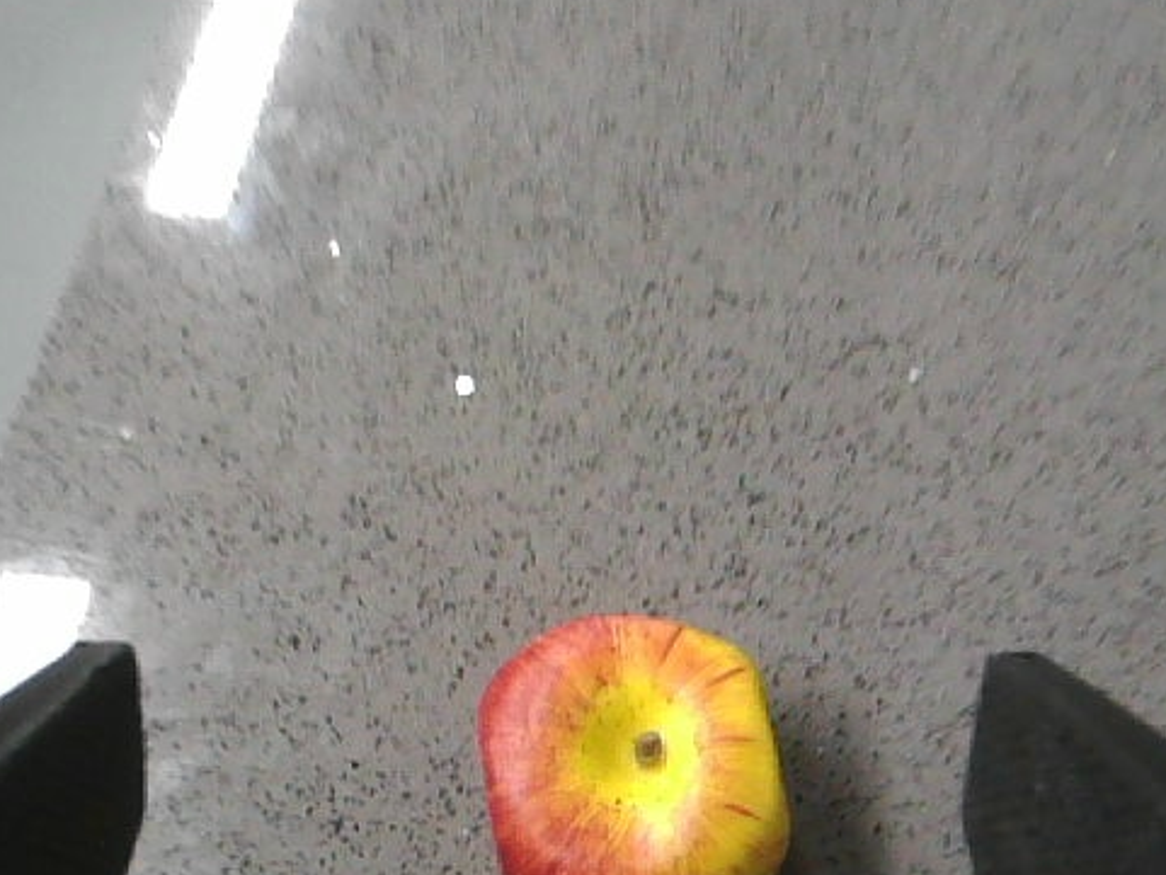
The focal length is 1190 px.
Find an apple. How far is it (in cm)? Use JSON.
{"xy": [626, 738], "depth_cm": 24.7}
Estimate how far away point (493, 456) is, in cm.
34.6
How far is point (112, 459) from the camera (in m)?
0.35
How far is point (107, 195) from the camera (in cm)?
39.4
